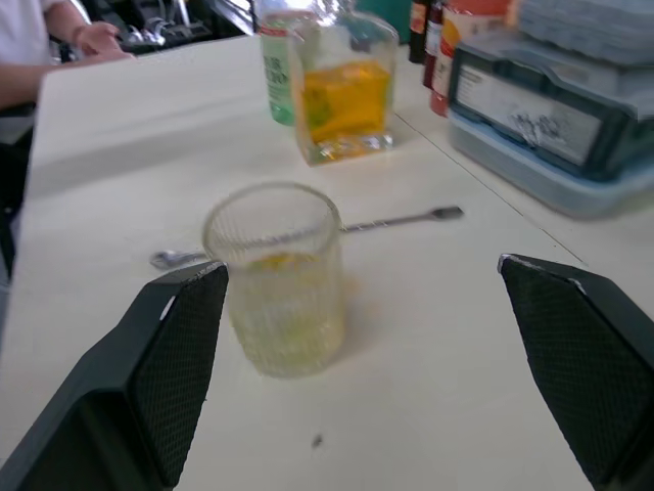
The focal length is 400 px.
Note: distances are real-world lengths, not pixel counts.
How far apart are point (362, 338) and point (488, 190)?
194 mm

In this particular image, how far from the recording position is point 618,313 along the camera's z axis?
0.218ft

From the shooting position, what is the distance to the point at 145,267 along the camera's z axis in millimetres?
296

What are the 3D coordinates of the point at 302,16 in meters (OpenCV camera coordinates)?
(-0.022, -0.216, 0.381)

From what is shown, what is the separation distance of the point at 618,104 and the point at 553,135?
51 millimetres

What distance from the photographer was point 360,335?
25.4 cm

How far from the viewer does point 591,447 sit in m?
0.070

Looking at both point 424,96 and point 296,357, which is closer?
point 296,357

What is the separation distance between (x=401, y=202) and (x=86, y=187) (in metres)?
0.292

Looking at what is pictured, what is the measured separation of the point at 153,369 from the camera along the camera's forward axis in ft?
0.204

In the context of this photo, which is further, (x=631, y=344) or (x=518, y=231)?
(x=518, y=231)

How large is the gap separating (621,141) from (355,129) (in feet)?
0.695

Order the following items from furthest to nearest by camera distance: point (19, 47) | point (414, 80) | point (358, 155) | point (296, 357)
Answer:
point (19, 47), point (414, 80), point (358, 155), point (296, 357)

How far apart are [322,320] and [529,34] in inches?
12.68

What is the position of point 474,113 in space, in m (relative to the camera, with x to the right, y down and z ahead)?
(0.140, -0.123, 0.378)

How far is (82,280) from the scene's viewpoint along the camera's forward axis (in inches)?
11.37

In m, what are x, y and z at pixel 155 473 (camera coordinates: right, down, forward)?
(-0.028, 0.038, 0.065)

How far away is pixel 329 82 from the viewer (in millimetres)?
347

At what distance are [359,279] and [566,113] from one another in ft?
0.668

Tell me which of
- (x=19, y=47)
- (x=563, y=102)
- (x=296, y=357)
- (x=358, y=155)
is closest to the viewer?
(x=296, y=357)

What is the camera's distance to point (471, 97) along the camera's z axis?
0.374 metres

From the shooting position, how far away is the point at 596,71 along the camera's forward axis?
0.999ft

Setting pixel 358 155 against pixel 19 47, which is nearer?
pixel 358 155
